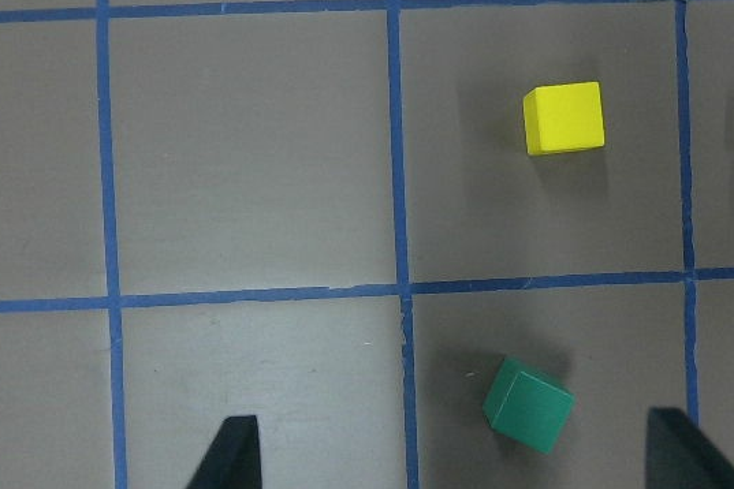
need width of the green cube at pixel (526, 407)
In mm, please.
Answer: 62 mm
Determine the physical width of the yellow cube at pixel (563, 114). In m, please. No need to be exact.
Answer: 0.06 m
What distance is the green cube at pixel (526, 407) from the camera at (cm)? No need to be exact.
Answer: 48 cm
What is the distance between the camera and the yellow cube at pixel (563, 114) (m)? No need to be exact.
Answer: 0.48 m
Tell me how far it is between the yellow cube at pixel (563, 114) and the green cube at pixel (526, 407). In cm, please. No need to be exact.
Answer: 22 cm
